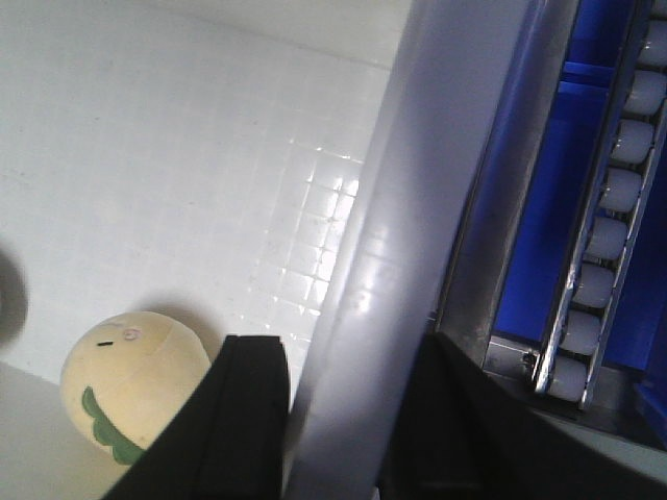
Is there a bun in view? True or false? True.
